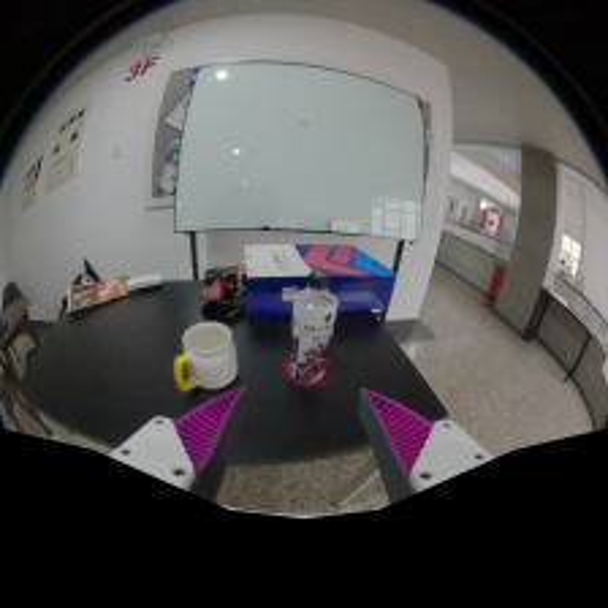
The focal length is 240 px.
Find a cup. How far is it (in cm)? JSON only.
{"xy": [210, 354], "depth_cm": 32.7}
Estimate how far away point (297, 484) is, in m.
0.83
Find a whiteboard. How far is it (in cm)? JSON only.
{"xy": [289, 147], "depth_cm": 86.3}
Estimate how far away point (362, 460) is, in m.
0.97
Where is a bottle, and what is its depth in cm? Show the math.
Pixel: (316, 308)
Endpoints: (295, 326), (333, 328)
Size in the image = sqrt((333 - 295)**2 + (328 - 326)**2) = 38 px
True size ~ 5.6 cm
Depth = focal length * true size / size in the image = 240 * 5.6 / 38 = 35.4 cm
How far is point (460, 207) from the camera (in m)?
3.79
